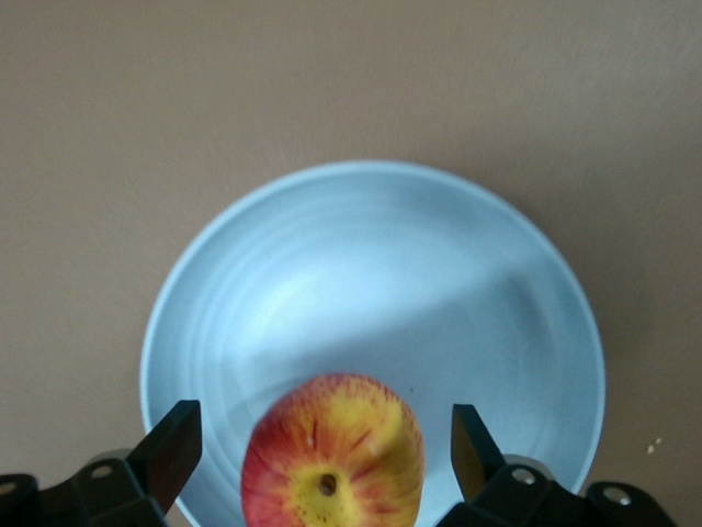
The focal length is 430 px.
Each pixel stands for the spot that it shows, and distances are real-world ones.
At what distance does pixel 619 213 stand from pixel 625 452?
0.118 m

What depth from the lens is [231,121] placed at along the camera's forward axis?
0.201 m

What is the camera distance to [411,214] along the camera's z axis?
0.190 metres

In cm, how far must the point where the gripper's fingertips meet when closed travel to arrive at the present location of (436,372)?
6.4

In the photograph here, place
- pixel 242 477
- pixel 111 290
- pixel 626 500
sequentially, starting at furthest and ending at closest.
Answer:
pixel 111 290 > pixel 242 477 > pixel 626 500

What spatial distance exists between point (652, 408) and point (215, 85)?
26.2cm

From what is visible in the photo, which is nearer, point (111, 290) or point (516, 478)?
point (516, 478)

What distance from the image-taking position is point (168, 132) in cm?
20.2

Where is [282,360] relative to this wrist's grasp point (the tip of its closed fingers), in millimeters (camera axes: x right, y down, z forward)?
(-25, -17, 42)

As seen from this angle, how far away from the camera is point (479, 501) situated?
0.090 m

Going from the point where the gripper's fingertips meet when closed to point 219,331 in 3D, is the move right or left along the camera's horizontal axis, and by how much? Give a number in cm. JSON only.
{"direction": "left", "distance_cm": 5.4}

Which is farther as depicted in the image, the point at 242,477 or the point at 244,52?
the point at 244,52

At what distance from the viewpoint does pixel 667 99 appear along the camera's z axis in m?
0.192

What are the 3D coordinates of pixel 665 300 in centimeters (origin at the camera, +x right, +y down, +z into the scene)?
(14.8, 1.5, 20.1)

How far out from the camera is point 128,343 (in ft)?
0.698

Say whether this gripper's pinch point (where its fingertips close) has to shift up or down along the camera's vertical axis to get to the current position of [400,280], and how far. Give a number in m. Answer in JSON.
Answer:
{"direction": "up", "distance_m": 0.056}

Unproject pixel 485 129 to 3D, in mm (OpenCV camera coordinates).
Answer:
(61, -65, 197)

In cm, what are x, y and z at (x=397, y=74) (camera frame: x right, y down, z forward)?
(2.0, -9.0, 19.6)

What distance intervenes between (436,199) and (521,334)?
7.4 centimetres

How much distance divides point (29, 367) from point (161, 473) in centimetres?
14.8

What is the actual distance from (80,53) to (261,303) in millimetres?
147

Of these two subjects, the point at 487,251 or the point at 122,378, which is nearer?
the point at 487,251

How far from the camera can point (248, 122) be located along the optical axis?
0.658 feet

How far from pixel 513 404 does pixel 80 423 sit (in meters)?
0.218

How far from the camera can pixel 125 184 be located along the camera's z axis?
8.09 inches

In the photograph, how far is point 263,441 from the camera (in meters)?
0.153

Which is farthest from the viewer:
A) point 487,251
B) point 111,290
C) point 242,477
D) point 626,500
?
point 111,290
